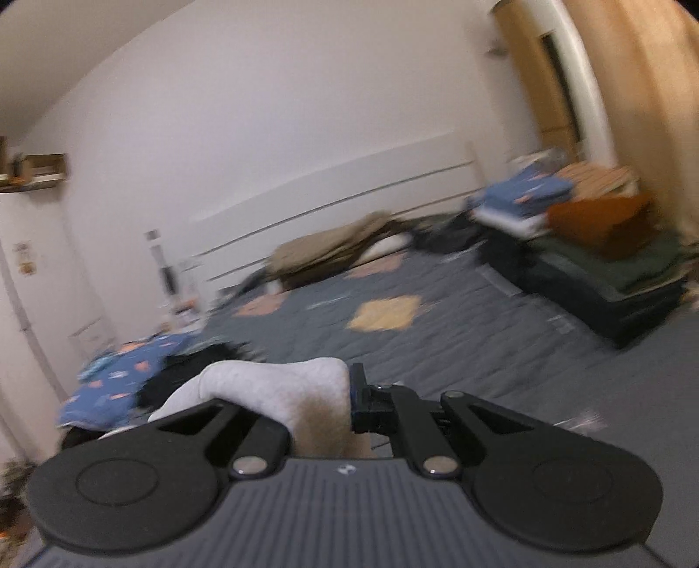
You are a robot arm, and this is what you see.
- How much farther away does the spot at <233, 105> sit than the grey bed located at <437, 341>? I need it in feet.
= 3.0
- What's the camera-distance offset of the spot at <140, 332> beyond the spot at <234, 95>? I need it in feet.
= 1.6
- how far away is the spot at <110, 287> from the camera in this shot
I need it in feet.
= 6.5
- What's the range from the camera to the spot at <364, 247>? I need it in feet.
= 5.0
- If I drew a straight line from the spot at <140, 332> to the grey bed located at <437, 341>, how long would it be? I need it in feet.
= 7.3
